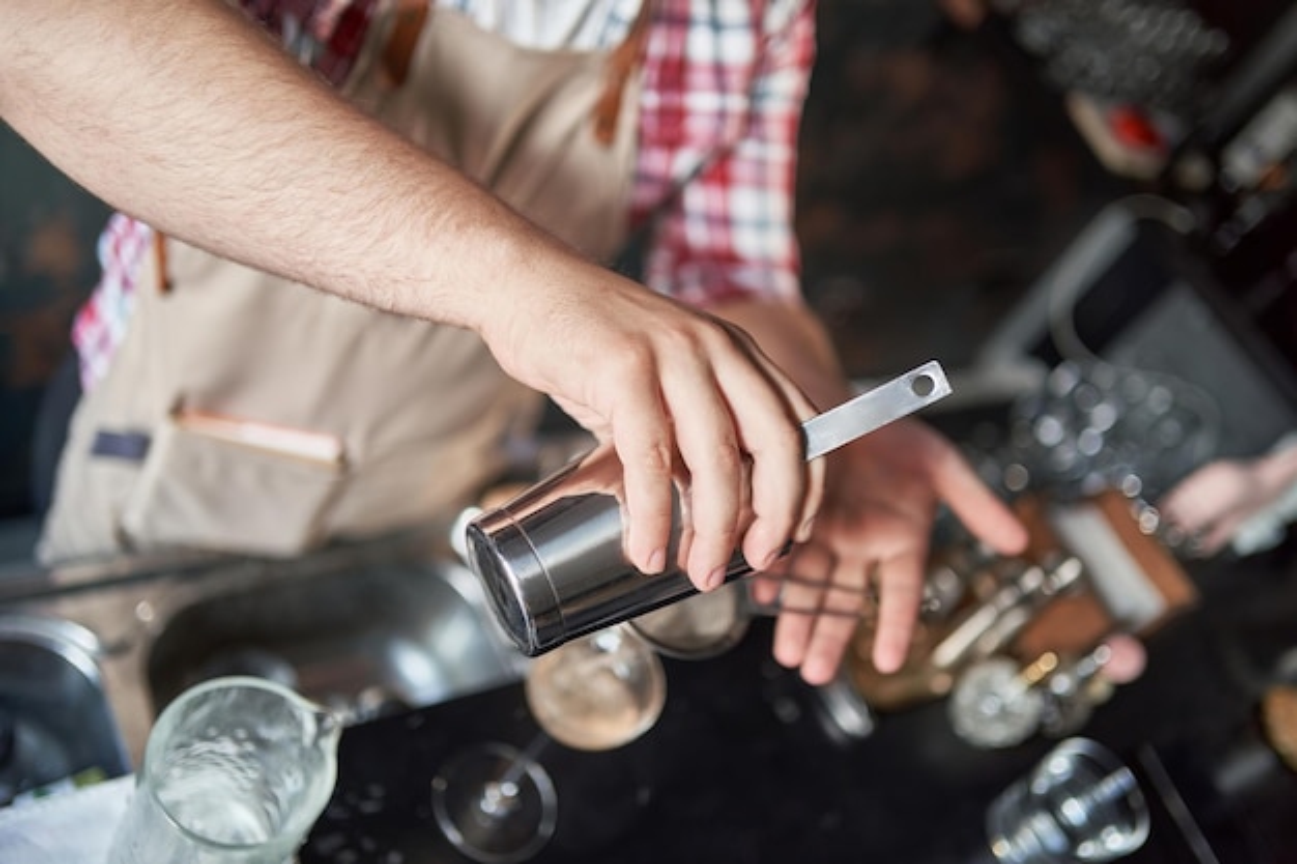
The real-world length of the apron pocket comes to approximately 17 cm.
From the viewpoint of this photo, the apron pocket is 175 cm away.
